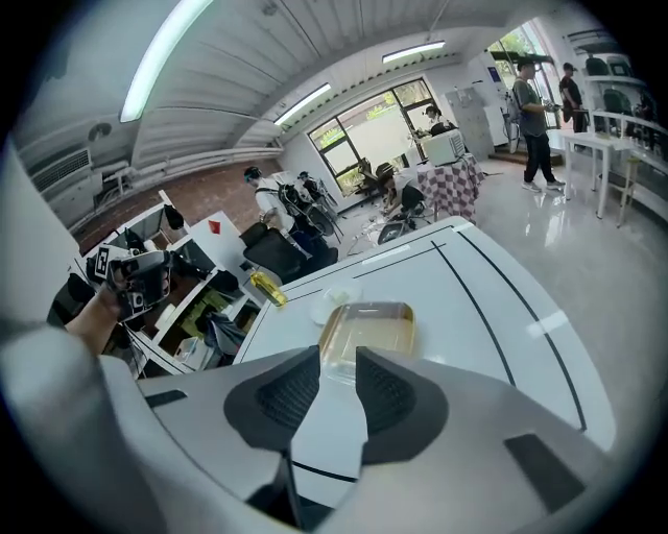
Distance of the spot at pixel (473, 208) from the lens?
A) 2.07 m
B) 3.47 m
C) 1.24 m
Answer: C)
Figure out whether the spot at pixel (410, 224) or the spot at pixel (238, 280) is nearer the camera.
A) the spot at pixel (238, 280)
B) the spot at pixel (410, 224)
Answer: A)
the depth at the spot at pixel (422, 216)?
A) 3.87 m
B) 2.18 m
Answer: B)
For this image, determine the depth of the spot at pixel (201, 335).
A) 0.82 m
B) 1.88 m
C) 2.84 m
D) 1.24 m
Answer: D)
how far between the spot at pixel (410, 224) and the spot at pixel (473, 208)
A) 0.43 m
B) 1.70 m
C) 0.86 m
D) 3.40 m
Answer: C)
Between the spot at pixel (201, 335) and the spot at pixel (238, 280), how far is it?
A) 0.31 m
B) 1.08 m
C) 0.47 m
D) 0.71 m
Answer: D)
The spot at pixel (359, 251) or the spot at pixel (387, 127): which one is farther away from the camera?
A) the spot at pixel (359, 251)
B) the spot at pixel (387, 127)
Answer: B)
